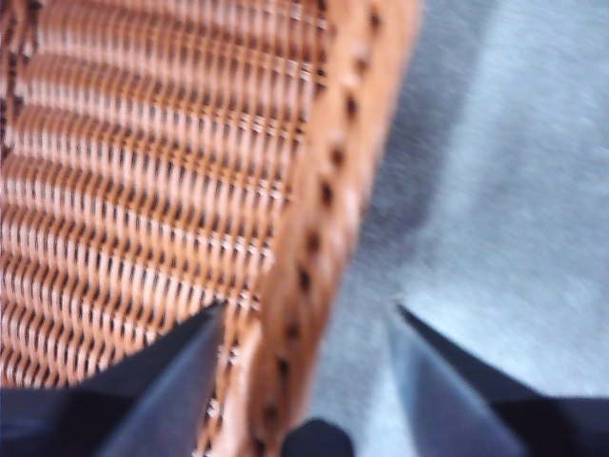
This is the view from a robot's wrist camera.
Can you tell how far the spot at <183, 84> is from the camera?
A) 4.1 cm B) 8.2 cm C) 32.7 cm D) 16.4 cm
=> D
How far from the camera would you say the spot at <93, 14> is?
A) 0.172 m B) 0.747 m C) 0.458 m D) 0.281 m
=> A
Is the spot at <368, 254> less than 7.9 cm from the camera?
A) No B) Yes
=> A
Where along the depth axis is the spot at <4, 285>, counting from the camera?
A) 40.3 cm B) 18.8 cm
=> B
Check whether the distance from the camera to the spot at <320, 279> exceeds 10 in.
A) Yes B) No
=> B
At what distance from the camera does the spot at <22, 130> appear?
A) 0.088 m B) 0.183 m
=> B
